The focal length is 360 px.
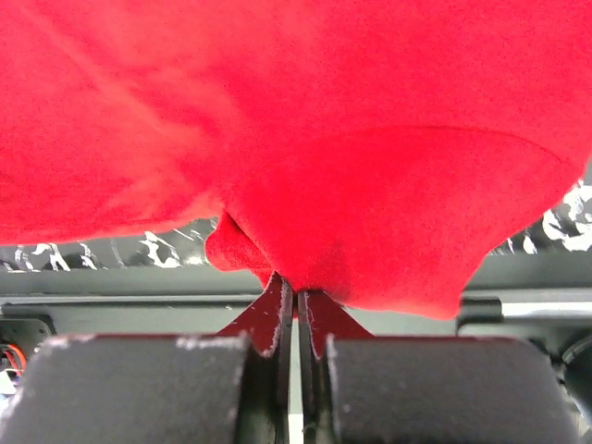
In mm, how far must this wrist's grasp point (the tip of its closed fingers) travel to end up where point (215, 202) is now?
128

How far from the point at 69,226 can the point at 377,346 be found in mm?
310

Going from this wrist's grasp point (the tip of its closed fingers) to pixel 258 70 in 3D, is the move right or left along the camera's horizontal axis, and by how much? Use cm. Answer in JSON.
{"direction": "left", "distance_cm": 2.2}

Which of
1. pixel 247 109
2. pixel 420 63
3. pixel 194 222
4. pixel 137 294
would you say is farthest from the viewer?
pixel 137 294

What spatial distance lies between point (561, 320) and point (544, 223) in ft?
0.26

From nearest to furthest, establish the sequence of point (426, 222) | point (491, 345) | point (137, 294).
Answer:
point (491, 345) < point (426, 222) < point (137, 294)

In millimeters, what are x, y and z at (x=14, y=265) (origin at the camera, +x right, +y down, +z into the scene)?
(-305, 42, 382)

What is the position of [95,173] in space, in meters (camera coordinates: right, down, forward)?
(-0.153, -0.039, 0.269)

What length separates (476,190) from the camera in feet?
0.57

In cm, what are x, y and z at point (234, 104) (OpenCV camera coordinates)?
(-4.0, -7.5, 22.3)

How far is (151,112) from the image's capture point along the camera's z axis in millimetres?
239

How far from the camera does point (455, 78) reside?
18.9 cm

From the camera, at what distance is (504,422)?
0.03 m

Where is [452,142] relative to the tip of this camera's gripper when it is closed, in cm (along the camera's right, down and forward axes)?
(8.0, -6.2, 3.5)

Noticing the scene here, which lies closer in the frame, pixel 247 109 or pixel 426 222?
pixel 426 222

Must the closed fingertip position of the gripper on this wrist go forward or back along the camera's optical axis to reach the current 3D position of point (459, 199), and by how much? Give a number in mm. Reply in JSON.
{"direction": "forward", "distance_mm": 23}

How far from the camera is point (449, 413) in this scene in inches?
1.18

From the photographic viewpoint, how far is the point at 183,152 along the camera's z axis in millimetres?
245

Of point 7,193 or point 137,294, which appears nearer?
point 7,193

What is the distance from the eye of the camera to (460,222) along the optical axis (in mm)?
171

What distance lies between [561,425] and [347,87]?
197mm

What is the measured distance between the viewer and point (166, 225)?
0.28m

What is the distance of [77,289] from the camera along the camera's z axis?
0.38 metres

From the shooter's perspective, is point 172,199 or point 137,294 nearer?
point 172,199

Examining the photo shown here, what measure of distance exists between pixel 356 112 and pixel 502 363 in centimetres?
18.8

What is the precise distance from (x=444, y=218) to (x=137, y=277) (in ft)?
0.96

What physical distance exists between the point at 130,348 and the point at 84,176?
28.3 cm
